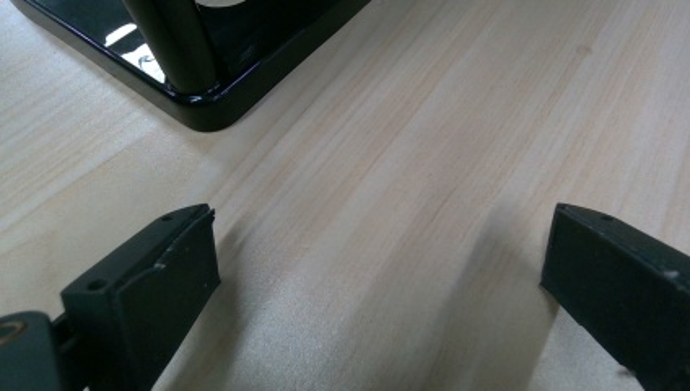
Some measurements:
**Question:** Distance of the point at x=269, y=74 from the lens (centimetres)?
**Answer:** 12.3 centimetres

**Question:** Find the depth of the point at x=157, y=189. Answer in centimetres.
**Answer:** 10.9 centimetres

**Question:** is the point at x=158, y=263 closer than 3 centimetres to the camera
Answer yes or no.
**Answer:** no

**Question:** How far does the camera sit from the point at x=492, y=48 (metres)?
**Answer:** 0.140 metres

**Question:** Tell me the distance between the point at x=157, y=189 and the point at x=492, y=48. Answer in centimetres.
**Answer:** 13.3 centimetres

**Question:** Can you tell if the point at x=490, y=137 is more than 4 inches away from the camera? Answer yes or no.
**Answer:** yes

